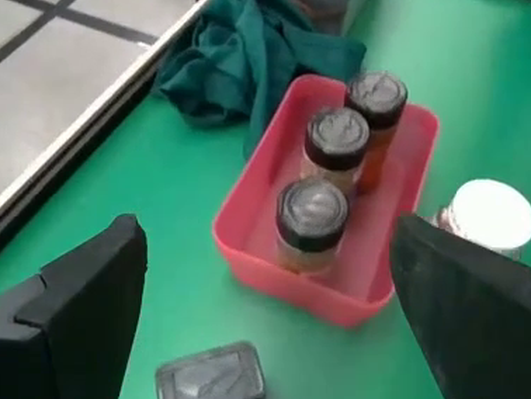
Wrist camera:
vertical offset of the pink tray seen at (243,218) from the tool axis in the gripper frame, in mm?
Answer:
It's 116 millimeters down.
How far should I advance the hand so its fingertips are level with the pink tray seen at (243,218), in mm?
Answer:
Still 234 millimeters.
